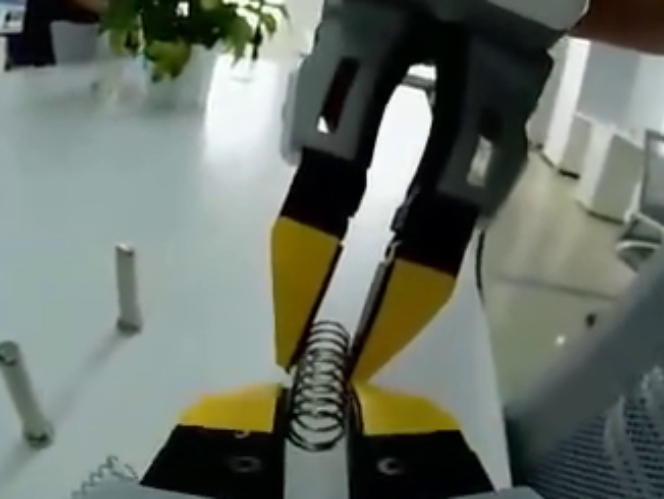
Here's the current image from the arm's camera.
1. How much farther from the camera is the surface at <96, 176> than the surface at <443, 180> in feet? Roughly is fine.
Depth difference is 1 ft.
2. Guess how far the surface at <654, 92> is from the lens. (in feet) Roughly is fine.
I'd say 12 ft.
3. camera to the potted plant near <184, 7> distance pls
(in feet) Roughly is fine.
Estimated at 2 ft.
4. Which of the surface at <583, 247> and the surface at <557, 170> is at the greater distance from the camera?
the surface at <557, 170>
5. Estimate the distance between the camera and the surface at <573, 141>. (in feet) Roughly is fine.
Depth: 14 ft.
6. Roughly how far is the potted plant near <184, 7> from the surface at <654, 92> in the actual scene in feet? Roughly is fine.
Straight line: 16 ft.
